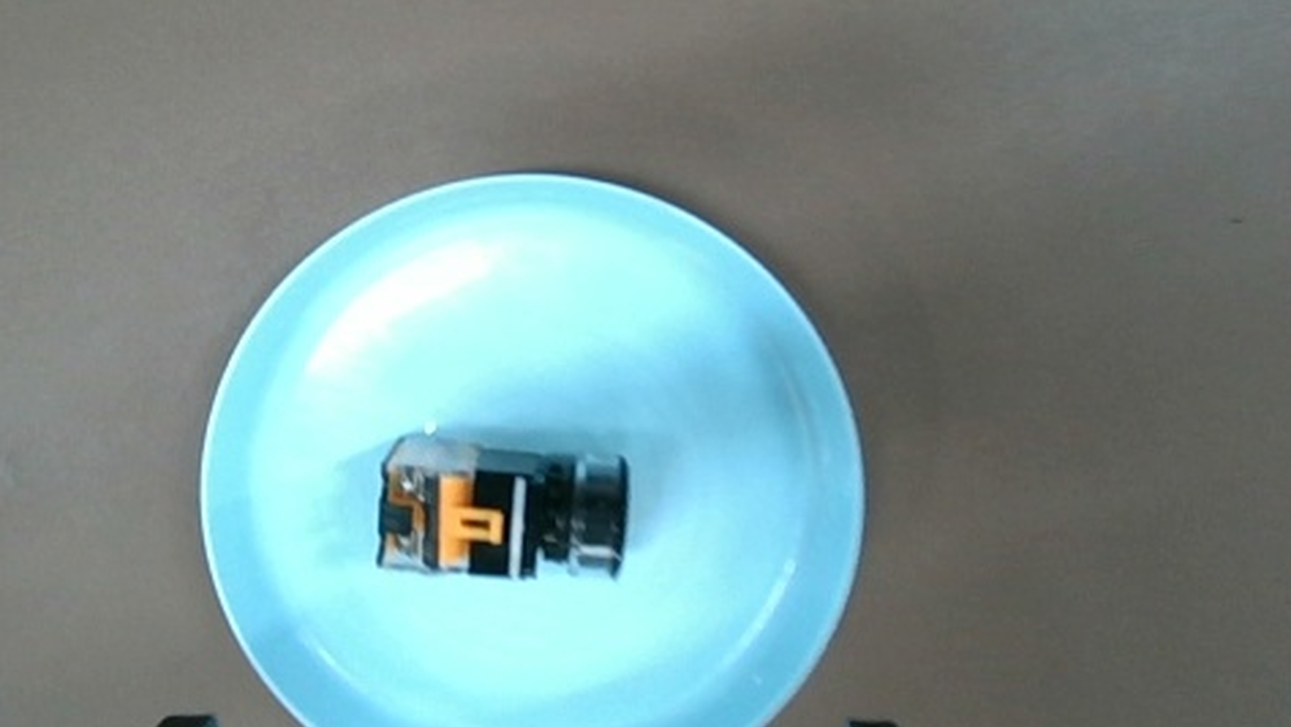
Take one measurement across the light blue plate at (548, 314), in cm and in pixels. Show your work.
Actual size ≈ 18.4 cm
Edges: (202, 494), (862, 494)
Apparent size = 862 - 202 = 660 px
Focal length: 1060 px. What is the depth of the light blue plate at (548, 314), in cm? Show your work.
Depth = focal length · actual size / apparent size = 1060 · 18.4 / 660 = 29.6 cm
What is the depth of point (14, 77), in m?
0.292
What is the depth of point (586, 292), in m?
0.294
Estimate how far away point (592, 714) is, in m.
0.319
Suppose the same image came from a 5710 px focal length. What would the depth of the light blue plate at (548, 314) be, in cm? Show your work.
Depth = focal length · actual size / apparent size = 5710 · 18.4 / 660 = 159.2 cm
